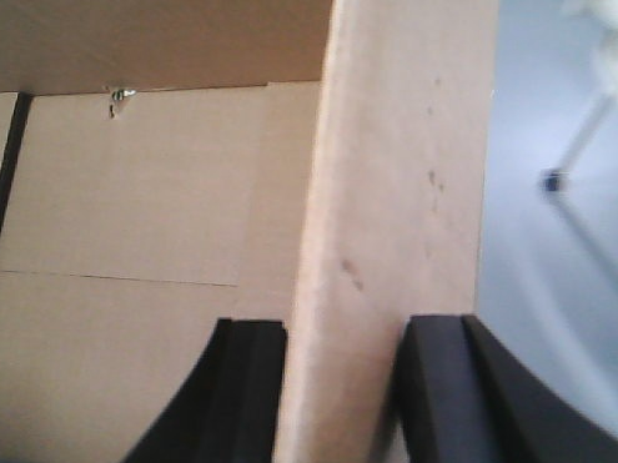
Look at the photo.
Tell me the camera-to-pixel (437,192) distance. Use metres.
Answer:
Approx. 0.158 metres.
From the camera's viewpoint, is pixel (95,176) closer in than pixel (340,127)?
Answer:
No.
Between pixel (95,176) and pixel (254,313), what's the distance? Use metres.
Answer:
Approx. 0.142 metres.
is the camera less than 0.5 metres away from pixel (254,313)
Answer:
Yes.
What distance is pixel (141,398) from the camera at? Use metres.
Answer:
Approx. 0.357 metres.
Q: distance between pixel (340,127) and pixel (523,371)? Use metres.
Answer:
Approx. 0.048 metres.
